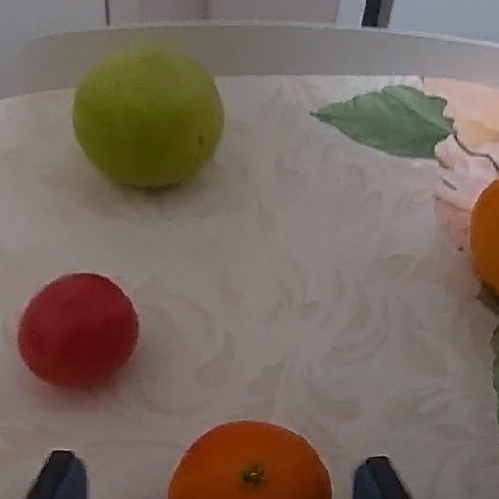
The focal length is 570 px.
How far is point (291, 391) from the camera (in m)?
0.16
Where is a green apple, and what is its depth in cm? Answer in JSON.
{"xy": [145, 111], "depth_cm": 17.7}
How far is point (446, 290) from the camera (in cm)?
18.4
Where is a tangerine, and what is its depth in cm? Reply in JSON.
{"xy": [249, 490], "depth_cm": 10.8}
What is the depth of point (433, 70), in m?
0.25
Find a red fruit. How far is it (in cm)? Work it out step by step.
Location: (79, 328)
Edge pixels: (36, 374), (121, 289)
Size in the image = sqrt((121 - 36)**2 + (374 - 289)**2) = 120 px
True size ~ 3.2 cm
Distance from the camera = focal length * true size / size in the image = 570 * 3.2 / 120 = 15.2 cm
